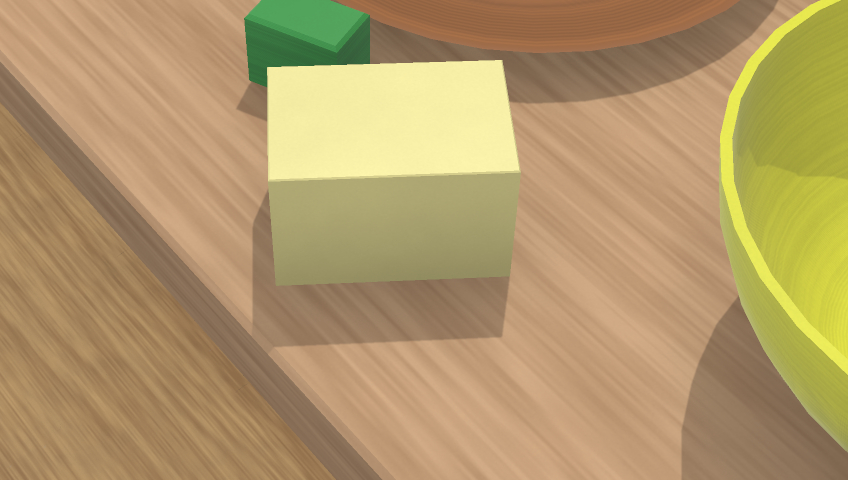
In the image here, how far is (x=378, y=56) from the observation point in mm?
491

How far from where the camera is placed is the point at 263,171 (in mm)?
454

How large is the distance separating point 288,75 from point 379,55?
7.8 centimetres

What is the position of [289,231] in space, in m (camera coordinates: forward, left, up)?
(0.406, 0.037, 0.002)

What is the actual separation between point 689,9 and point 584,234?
9.8 centimetres

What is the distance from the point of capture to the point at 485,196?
1.318 feet

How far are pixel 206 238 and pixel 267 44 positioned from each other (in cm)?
6.9

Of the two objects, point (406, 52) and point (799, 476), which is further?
point (406, 52)

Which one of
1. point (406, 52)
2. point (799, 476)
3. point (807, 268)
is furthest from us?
point (406, 52)

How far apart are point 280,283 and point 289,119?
0.05 m

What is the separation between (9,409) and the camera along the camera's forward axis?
140.8cm

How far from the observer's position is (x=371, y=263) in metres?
0.42

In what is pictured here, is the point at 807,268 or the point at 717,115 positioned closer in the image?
the point at 807,268

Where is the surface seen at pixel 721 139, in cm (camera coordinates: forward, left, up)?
(36.5, -7.3, 2.5)

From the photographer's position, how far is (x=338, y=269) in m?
0.42

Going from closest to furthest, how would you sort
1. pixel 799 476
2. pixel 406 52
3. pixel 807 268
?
pixel 799 476, pixel 807 268, pixel 406 52

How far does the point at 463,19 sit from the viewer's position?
0.48 meters

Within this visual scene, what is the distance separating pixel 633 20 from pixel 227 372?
1.01 m

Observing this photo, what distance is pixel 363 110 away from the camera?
410 mm

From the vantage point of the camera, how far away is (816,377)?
1.084ft

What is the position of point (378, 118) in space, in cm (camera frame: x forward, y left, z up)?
(40.8, 1.3, 3.4)

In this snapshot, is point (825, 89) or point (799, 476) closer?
point (799, 476)

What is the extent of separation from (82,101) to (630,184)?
176mm
